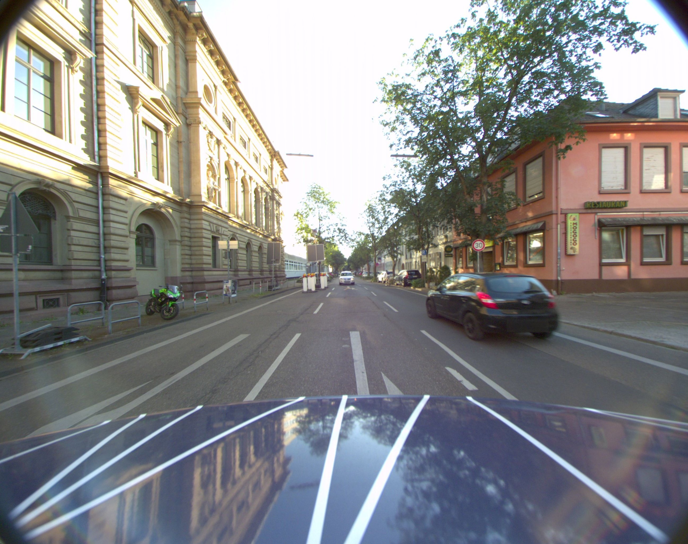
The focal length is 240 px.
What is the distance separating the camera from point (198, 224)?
14.8 m

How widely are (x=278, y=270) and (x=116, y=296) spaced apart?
69.3ft

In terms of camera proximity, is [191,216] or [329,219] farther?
[329,219]

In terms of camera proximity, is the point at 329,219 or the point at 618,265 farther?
the point at 329,219

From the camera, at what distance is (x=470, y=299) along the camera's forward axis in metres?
5.49

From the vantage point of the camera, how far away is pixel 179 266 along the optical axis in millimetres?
14051

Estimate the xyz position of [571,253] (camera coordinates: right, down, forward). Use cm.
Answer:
(1109, -106, 1186)

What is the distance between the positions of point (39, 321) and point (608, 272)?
76.7 ft

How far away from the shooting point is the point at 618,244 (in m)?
12.4

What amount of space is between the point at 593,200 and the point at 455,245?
1101 cm

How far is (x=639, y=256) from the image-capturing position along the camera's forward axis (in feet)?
39.5

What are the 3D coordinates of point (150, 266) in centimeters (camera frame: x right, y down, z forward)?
(-1052, -45, 1302)

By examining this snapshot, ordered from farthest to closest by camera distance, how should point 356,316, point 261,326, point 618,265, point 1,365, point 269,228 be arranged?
point 269,228, point 618,265, point 356,316, point 261,326, point 1,365

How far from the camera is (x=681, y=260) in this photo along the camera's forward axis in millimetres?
12095

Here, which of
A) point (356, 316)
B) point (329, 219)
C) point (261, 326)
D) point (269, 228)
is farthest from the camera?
point (329, 219)

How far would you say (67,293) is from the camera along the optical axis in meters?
8.58

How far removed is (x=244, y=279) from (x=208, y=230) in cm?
650

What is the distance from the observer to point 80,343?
5.83m

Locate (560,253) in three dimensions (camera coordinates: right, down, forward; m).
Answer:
(10.61, -1.04, 11.93)

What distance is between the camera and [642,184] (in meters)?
12.0

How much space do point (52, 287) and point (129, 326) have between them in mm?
3786

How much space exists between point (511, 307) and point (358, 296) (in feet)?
37.7

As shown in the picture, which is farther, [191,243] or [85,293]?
[191,243]
